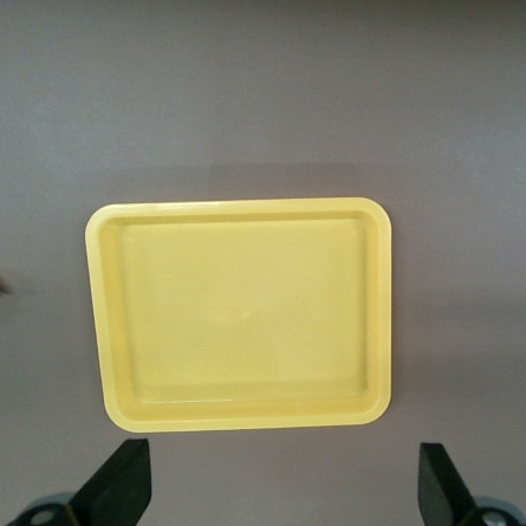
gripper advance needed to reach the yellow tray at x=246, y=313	37.9 cm.
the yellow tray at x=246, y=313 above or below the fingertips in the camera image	Above.
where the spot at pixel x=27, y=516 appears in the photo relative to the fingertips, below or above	Below.
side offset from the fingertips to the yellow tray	Left by 7.2 cm.
